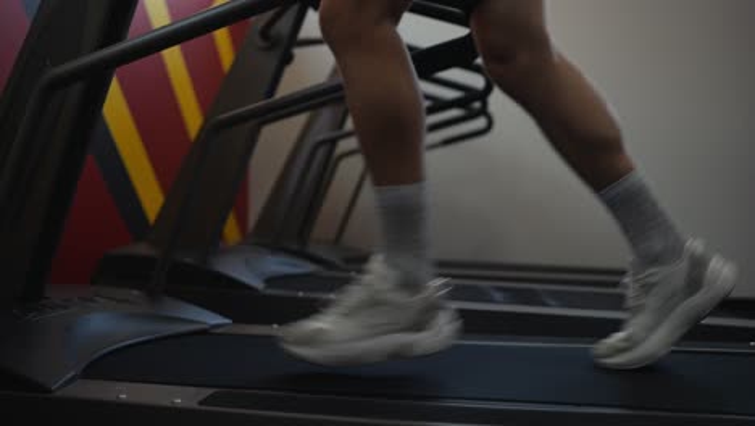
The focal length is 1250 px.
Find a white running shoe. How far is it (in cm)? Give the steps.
Location: (375, 321)
Opposite edges: (281, 341), (452, 309)
Size in the image = sqrt((452 - 281)^2 + (341 - 309)^2) = 174 px
Physical size: about 29.0 cm
Depth = focal length * physical size / size in the image = 1250 * 29.0 / 174 = 208.3 cm
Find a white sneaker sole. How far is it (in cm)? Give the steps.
Location: (384, 344)
Opposite edges: (286, 350), (460, 331)
Size in the image = sqrt((460 - 286)^2 + (350 - 331)^2) = 175 px
Physical size: about 29.0 cm
Depth = focal length * physical size / size in the image = 1250 * 29.0 / 175 = 207.1 cm
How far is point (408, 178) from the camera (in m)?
2.110
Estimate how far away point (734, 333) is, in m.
3.031
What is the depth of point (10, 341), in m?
2.304
